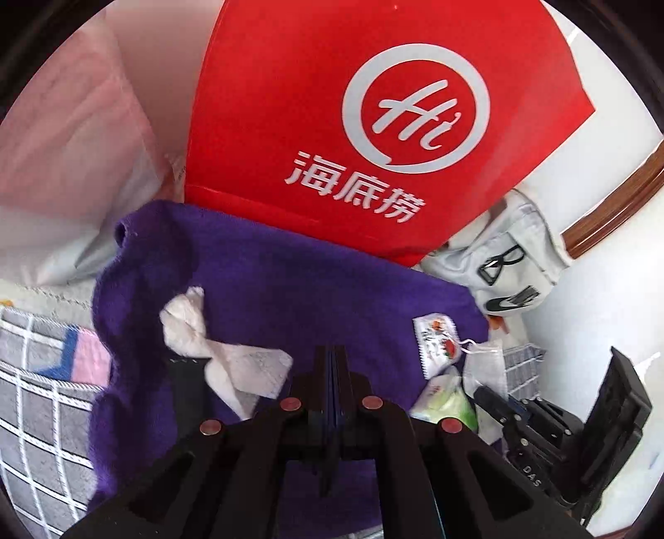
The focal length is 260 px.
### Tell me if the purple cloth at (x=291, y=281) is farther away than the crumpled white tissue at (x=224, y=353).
yes

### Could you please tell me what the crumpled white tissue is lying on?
Mostly on the purple cloth

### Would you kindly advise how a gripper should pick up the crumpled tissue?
Pinch it gently by a bunched-up part and lift slowly so that it doesn't tear.

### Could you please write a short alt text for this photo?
A robot gripper reaches over a purple cloth with a crumpled tissue and small packets, near a large red bag.

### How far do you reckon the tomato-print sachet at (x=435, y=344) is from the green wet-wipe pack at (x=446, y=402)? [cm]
about 6.8 centimetres

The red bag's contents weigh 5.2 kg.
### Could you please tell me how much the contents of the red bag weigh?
The contents of the red bag weigh 5.2 kg.

